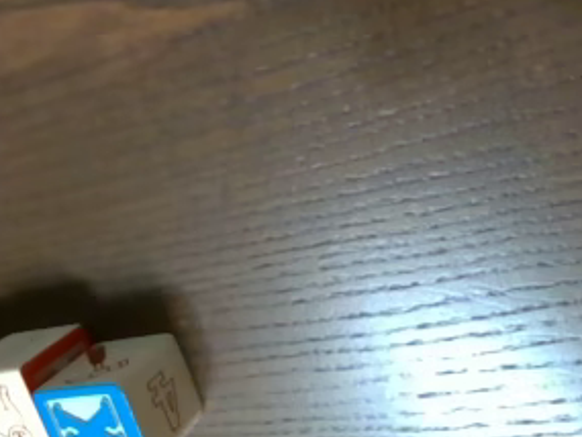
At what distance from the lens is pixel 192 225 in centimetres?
18.6

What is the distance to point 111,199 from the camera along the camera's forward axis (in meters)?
0.193

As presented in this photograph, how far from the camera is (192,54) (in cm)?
17.3

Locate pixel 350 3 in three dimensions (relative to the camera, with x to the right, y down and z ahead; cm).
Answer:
(1.4, -4.9, 15.6)

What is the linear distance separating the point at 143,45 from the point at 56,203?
2.18 inches

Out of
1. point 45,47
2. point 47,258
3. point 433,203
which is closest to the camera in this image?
point 433,203

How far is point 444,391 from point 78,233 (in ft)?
0.376

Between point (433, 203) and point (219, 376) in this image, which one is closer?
point (433, 203)

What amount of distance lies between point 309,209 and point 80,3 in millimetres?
79

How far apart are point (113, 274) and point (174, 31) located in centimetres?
7.3

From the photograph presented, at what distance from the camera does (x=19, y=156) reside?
20.0 centimetres

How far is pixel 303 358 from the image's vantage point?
18.7 centimetres

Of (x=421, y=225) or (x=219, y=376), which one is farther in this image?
(x=219, y=376)

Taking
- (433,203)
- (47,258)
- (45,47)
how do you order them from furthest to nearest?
(47,258)
(45,47)
(433,203)

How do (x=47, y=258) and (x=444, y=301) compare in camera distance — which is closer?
(x=444, y=301)

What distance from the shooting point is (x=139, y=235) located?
0.635ft

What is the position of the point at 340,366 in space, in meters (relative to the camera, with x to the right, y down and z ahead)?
(0.014, 0.042, 0.184)

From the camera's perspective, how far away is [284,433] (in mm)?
196

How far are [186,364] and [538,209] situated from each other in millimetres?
111

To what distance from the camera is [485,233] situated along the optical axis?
15.9 centimetres

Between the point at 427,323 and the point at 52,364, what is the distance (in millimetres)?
107

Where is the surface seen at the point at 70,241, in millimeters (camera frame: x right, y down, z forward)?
(-64, 7, 202)

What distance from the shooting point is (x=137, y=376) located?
18.0 cm
